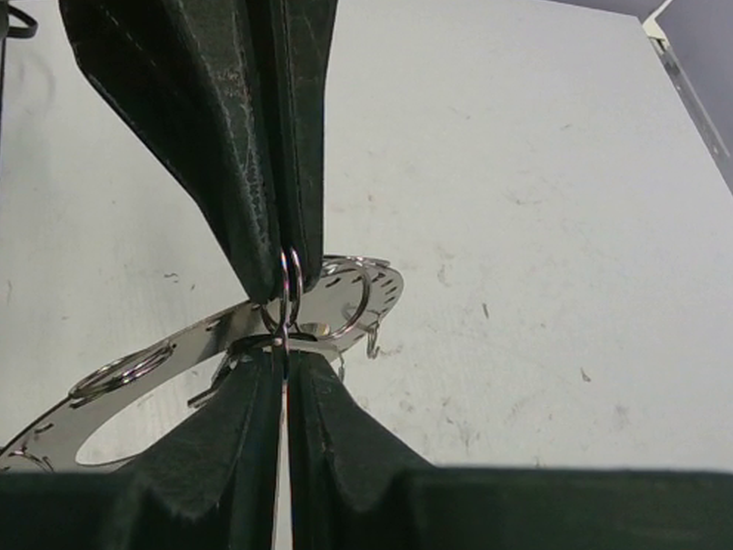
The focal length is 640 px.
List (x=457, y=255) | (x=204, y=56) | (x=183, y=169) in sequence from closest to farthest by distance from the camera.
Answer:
1. (x=204, y=56)
2. (x=183, y=169)
3. (x=457, y=255)

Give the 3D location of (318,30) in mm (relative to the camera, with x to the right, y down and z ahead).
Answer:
(-9, -45, 118)

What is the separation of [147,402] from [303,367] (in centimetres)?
26.7

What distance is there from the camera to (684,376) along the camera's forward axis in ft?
1.828

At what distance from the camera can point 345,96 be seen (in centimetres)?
56.0

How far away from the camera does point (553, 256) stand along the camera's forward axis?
0.564 meters

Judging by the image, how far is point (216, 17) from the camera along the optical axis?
108 millimetres

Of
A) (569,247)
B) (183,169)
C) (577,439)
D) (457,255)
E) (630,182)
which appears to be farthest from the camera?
(630,182)

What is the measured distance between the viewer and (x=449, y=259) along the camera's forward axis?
51.7cm

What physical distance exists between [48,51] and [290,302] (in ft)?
1.418

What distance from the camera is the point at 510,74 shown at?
67.1cm

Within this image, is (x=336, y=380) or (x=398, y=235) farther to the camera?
(x=398, y=235)

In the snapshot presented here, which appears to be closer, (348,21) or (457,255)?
(457,255)

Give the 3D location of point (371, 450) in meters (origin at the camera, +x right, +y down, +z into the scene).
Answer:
(0.001, 0.024, 0.087)

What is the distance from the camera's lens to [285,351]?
0.461 ft

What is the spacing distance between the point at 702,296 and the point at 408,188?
0.980 feet

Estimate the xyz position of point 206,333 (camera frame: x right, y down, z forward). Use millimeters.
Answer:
(-39, 14, 151)

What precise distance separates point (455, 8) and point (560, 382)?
1.350 feet

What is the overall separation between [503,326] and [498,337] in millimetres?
13

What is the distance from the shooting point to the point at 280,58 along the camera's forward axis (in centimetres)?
11.6

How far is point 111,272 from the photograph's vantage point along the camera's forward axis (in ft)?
1.296

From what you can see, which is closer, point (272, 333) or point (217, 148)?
point (217, 148)

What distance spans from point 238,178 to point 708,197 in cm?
69.5
